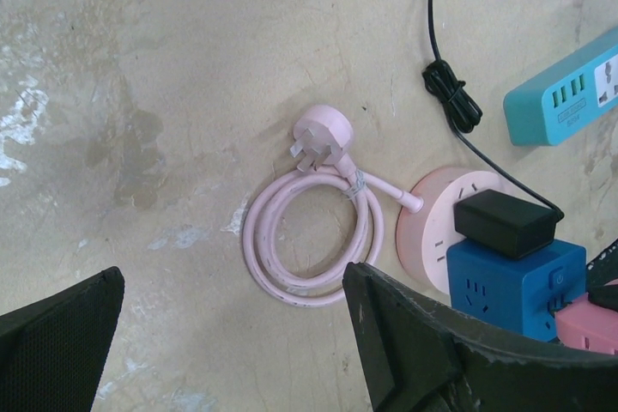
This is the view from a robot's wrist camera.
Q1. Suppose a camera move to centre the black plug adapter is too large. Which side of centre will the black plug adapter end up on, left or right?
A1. Left.

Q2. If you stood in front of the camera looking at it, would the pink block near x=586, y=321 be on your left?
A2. Yes.

